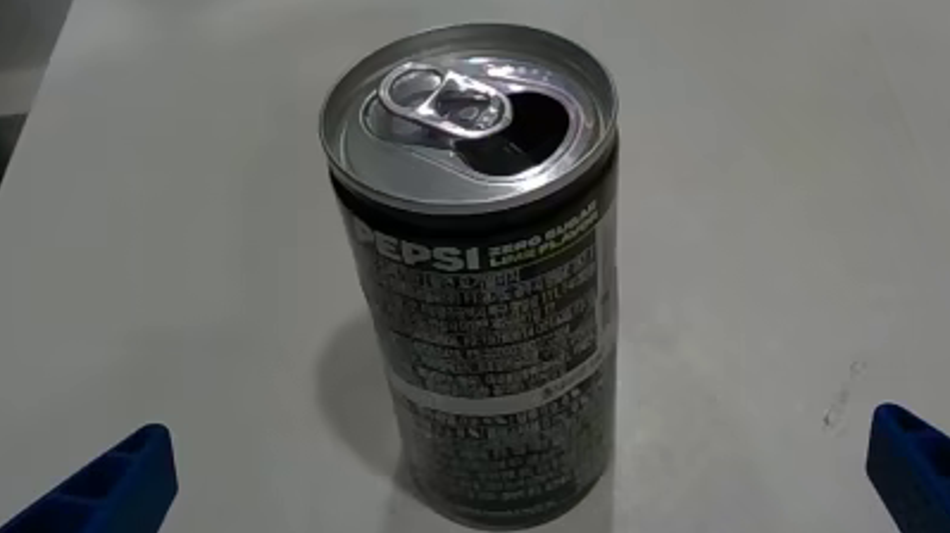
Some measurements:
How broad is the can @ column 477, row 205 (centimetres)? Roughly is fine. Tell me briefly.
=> A grasp on the can @ column 477, row 205 requires a jaw opening of about 5 centimetres.
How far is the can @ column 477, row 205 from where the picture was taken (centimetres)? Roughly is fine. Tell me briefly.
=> The range from the camera to the can @ column 477, row 205 is 14 centimetres.
